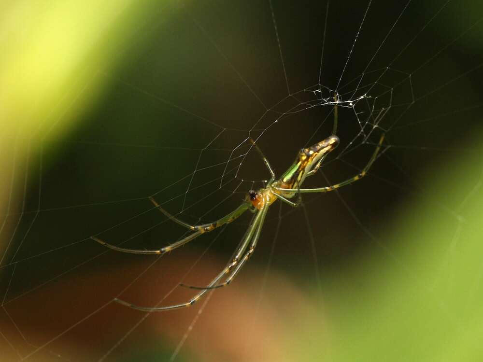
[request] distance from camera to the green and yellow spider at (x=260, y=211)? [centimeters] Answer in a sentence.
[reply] The estimated depth of the green and yellow spider at (x=260, y=211) from the camera is 6.4 centimeters.
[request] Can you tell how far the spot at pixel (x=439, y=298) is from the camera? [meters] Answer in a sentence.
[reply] The spot at pixel (x=439, y=298) sits 0.050 meters from the camera.
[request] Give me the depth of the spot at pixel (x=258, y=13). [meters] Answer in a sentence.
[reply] The distance from the camera to the spot at pixel (x=258, y=13) is 0.064 meters.
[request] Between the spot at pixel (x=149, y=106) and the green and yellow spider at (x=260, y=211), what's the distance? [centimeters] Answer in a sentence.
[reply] The green and yellow spider at (x=260, y=211) lies at a distance from the spot at pixel (x=149, y=106) of about 1.5 centimeters.
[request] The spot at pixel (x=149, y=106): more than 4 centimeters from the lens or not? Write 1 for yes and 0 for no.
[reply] 1
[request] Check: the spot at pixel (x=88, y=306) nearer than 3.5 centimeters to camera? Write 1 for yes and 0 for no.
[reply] 0
